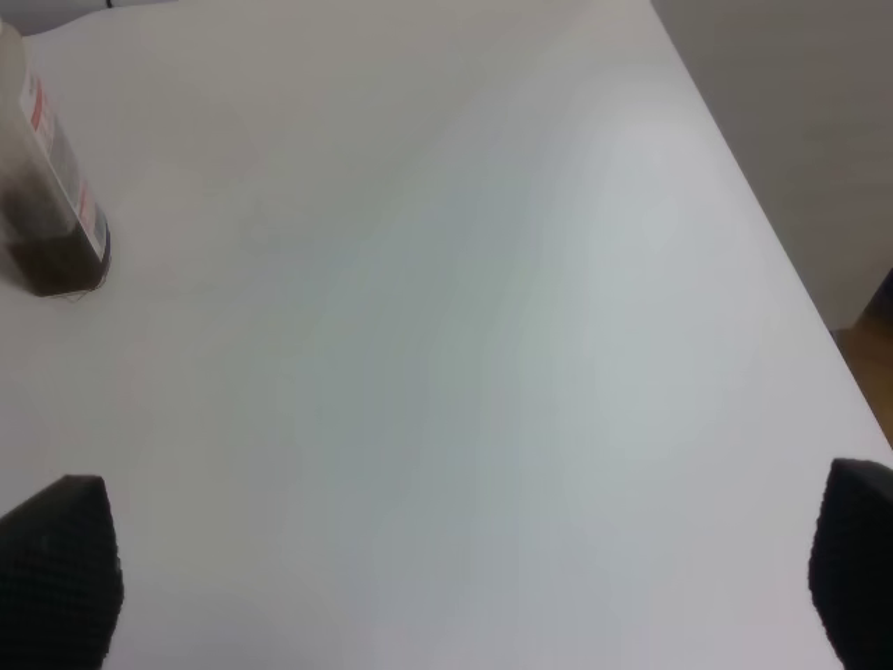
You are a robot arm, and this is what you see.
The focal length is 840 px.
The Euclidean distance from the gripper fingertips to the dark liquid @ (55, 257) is 15 in.
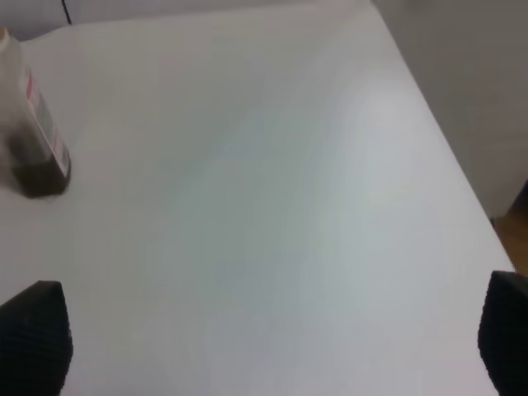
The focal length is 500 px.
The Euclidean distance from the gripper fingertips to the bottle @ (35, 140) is 14 in.
